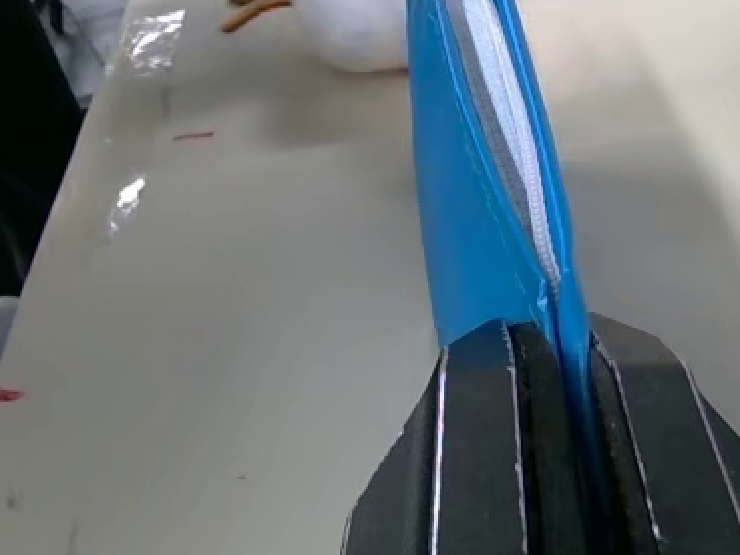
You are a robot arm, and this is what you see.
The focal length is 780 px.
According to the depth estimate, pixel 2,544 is 178 mm from the camera.
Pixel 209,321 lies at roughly 212 mm from the camera.
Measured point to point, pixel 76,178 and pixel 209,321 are 96 mm apart.
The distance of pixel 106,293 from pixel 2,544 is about 75 mm.
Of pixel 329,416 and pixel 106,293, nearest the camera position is pixel 329,416.
